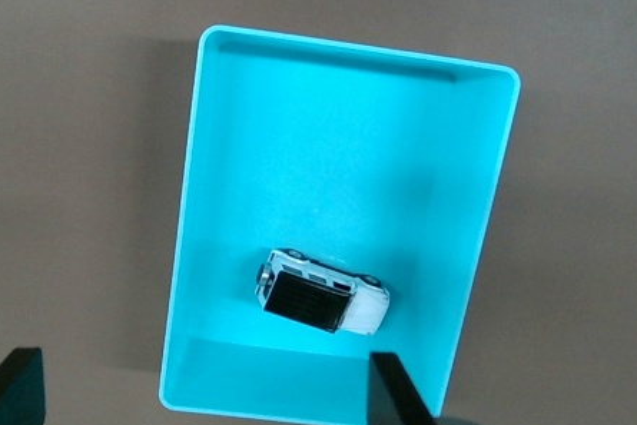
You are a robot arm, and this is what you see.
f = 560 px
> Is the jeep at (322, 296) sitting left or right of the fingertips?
right
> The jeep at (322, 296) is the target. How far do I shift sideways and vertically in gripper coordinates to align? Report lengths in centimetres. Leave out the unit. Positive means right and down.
(8.1, 9.6)
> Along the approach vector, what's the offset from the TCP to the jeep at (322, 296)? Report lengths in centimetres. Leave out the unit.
31.4
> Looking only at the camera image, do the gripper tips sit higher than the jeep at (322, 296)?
no
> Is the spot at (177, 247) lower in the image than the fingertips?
no
